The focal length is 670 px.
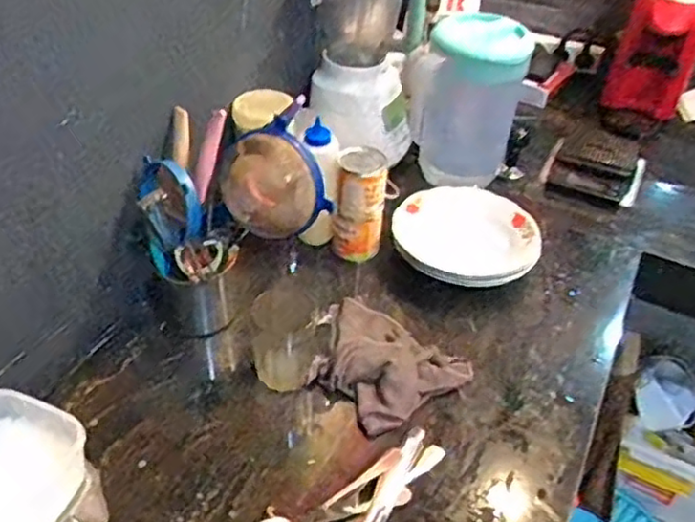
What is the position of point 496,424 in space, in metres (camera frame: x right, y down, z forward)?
(0.178, 0.196, 0.819)

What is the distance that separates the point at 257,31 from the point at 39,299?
1.784 feet

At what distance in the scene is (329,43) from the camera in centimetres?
110.1

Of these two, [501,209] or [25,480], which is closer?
[25,480]

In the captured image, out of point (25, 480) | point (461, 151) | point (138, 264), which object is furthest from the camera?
point (461, 151)

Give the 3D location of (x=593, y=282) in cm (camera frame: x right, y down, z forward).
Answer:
(37.4, 3.3, 105.1)

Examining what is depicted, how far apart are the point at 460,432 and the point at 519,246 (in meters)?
0.345

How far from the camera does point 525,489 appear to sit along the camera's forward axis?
0.749 m

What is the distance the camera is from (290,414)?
83.6 centimetres

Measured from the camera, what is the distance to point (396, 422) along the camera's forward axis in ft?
2.618

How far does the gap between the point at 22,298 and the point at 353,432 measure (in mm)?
414

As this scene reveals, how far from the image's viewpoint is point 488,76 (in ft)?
3.762

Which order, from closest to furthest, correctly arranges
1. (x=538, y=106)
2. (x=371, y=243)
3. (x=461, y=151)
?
1. (x=371, y=243)
2. (x=461, y=151)
3. (x=538, y=106)

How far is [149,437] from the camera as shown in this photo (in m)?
0.767

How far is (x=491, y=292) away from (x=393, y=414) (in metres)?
0.269

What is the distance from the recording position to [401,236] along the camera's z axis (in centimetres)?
108.5

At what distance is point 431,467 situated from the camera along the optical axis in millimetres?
778

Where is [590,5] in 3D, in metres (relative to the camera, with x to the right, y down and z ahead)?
(0.508, -0.537, 1.448)

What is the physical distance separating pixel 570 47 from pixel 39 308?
1.178m

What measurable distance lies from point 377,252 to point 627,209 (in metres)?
0.475

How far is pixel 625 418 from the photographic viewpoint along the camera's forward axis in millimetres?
1453

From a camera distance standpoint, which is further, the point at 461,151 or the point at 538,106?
the point at 538,106

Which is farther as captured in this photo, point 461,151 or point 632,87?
point 632,87
